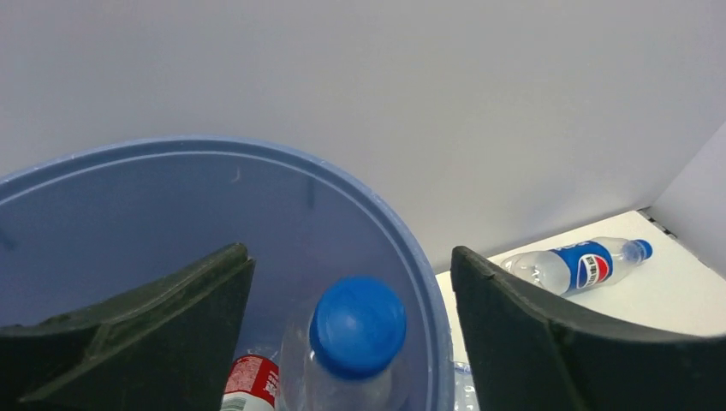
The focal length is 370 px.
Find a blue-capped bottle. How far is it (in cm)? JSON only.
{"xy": [578, 267], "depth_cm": 45.7}
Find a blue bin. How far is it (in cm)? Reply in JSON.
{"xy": [114, 213], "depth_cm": 22.1}
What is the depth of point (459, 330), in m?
0.44
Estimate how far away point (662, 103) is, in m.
0.43
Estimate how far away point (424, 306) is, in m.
0.15
